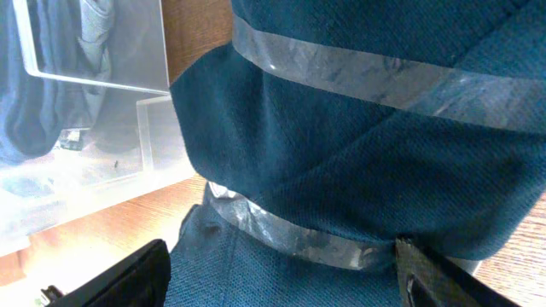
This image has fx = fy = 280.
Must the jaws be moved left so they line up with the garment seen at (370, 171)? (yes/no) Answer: No
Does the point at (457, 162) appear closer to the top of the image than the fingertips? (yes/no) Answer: Yes
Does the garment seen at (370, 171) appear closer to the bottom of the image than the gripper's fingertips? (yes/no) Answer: No
